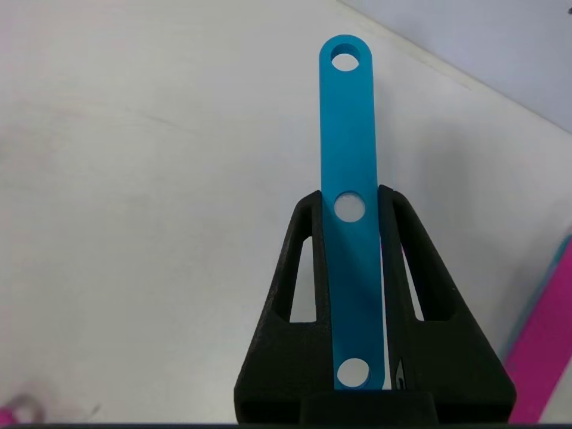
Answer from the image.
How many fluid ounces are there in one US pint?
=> 16 US fluid ounces
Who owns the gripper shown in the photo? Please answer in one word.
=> Unknown
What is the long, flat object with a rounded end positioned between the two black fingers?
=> It is a blue strip with three round holes.
Which is the more faraway one, the spot at pixel (x=372, y=263) or the spot at pixel (x=432, y=60)? Tell me briefly.
=> My answer is the spot at pixel (x=432, y=60).
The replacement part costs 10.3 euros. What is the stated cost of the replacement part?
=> The replacement part costs 10.3 euros.
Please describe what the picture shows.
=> A black gripper holds a flat strip with holes in it above a pale surface, with parts of other colourful objects visible near the edges.
